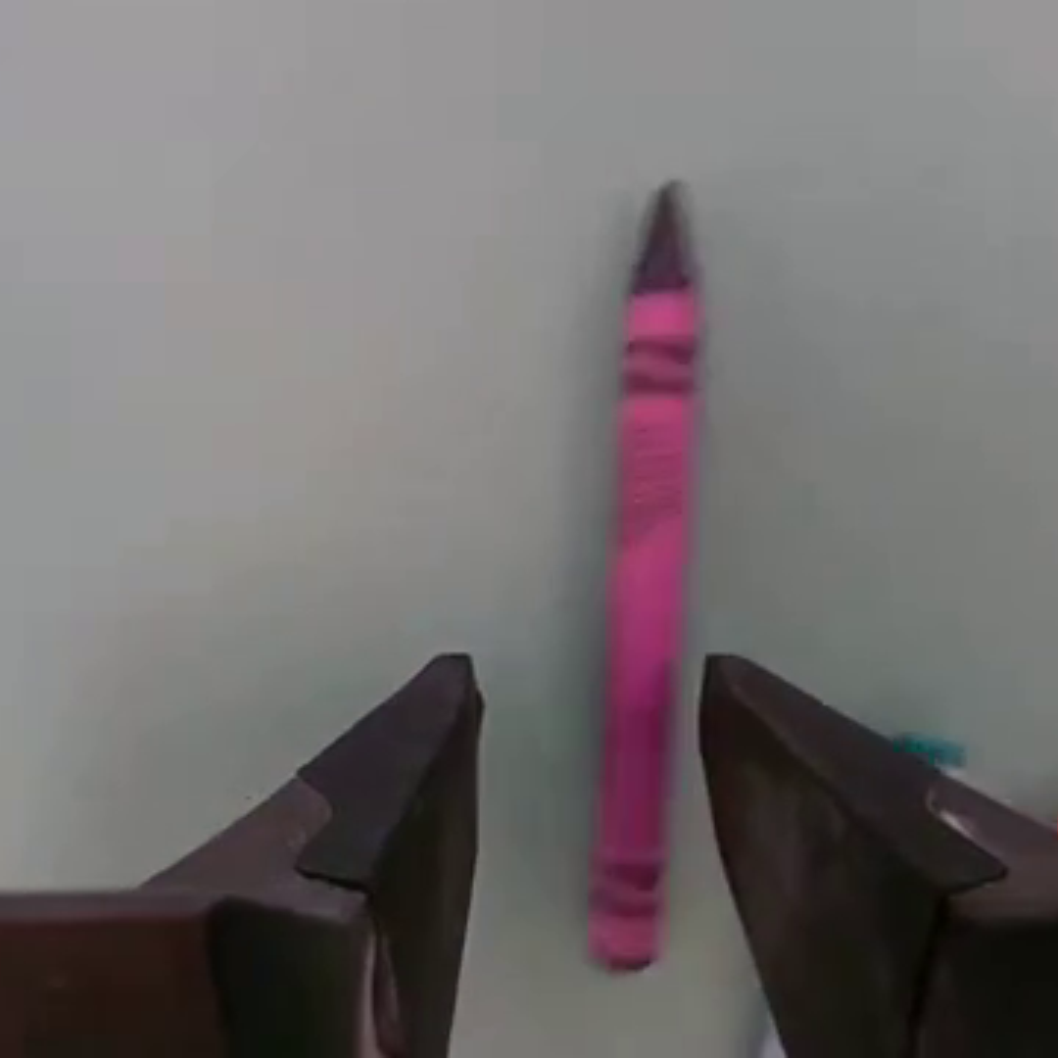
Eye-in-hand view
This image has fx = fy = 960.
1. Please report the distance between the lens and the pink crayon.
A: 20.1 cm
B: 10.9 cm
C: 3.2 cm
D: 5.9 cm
B
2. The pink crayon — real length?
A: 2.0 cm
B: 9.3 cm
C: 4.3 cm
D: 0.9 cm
B
